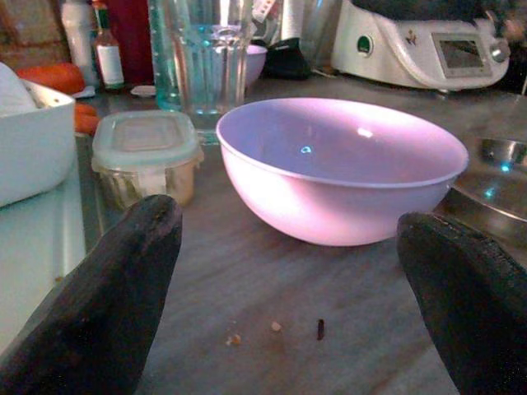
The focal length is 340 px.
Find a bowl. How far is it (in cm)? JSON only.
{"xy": [330, 170], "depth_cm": 24.6}
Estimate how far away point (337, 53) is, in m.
0.687
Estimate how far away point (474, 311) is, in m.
0.066
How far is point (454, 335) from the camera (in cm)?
7.2
